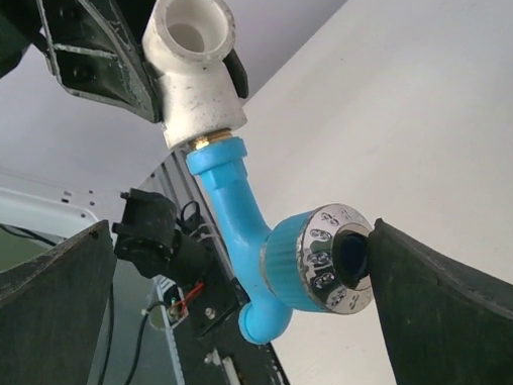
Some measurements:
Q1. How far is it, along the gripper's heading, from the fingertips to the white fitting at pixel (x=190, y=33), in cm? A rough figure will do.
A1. About 8 cm, forward only.

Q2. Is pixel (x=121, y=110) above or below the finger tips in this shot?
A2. Pixel (x=121, y=110) appears above the finger tips in the shot.

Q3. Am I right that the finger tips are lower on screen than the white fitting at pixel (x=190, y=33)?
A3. Yes.

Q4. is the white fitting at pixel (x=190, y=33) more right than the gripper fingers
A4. no

